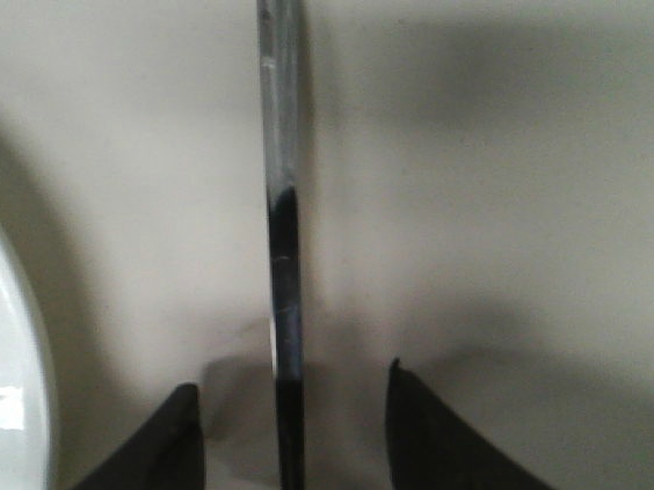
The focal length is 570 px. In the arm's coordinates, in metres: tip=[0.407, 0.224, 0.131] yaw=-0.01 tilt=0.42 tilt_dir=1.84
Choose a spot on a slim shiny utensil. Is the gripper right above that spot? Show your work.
Slim shiny utensil: at (280, 182)
Where the gripper would land: (304, 411)
Error right in the picture ≈ -0.005 m
Error up in the picture ≈ 0.051 m
Picture right, in the arm's axes = (cos(yaw), sin(yaw)) = (cos(-0.01), sin(-0.01)) = (1.000, -0.010)
Picture up, in the arm's axes = (-sin(yaw), cos(yaw)) = (0.010, 1.000)
Move = error right × picture right + error up × picture up = -0.005 × (1.000, -0.010) + 0.051 × (0.010, 1.000) = (-0.004, 0.051) m
Target = tip + move = (0.407, 0.224) + (-0.004, 0.051) = (0.403, 0.275) m
Distance to move = √((-0.004)² + 0.051²) = 0.051 m
Lined up (within 0.02 m)? 0.051 ≥ 0.02, so no
